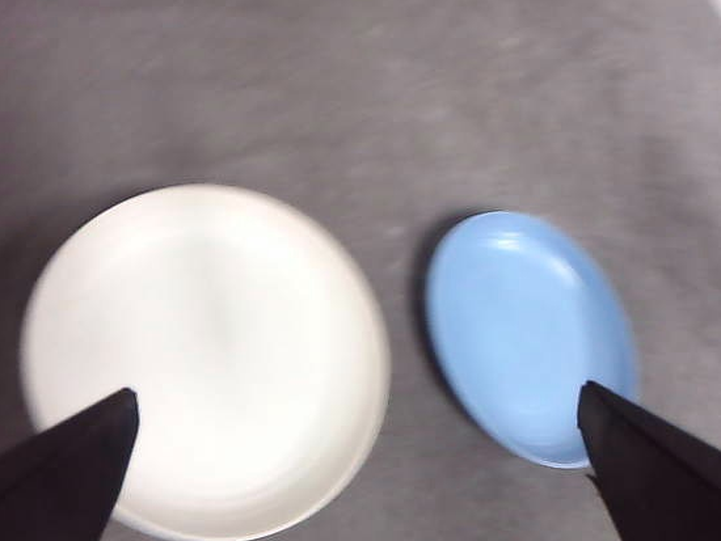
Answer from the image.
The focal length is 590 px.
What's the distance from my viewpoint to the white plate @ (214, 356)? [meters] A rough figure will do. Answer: Around 0.36m.
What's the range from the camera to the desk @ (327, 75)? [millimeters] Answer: 491mm from the camera.
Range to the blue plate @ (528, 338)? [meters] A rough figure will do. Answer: About 0.48m.
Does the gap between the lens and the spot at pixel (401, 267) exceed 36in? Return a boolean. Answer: false
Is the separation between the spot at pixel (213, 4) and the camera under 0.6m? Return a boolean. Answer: true
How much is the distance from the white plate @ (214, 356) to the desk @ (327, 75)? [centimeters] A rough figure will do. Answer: That's roughly 26cm.
